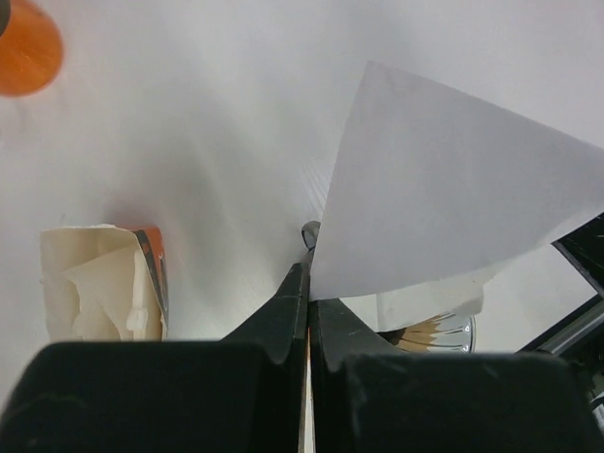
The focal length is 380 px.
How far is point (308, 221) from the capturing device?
404 millimetres

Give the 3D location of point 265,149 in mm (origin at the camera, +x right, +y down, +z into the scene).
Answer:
(-38, -80, 393)

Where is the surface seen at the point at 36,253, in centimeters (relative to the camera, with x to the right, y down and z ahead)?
(-24.5, 2.5, 34.9)

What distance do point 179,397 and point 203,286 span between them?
1.194 feet

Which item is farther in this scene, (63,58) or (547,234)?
(63,58)

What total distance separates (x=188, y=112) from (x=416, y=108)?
290 millimetres

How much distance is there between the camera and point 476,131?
5.39 inches

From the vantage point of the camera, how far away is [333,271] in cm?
11.6

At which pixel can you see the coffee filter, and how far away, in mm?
[446, 197], 132 mm

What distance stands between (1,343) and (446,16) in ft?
1.87

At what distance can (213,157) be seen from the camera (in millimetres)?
382

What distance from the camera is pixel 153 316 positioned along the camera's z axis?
26.3 cm

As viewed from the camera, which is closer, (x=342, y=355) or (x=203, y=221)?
(x=342, y=355)

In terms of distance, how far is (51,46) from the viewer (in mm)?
334

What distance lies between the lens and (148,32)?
0.37 meters

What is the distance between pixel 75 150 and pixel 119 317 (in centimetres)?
18.4

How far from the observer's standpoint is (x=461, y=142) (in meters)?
0.14

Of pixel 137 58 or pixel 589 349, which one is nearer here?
pixel 137 58

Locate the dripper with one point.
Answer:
[446,332]
